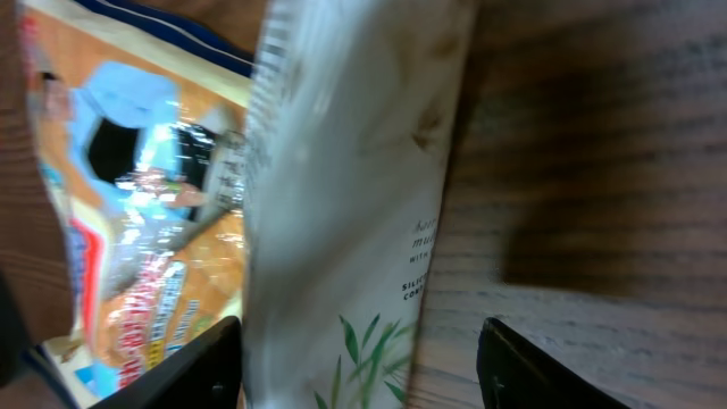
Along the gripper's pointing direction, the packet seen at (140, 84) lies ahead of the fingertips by 45 millimeters.
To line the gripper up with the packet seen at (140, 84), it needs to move 67 millimeters to the left.
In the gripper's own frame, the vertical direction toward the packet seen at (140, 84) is up.
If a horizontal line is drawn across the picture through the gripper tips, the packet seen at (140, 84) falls above it.
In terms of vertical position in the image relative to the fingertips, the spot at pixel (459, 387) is further down.
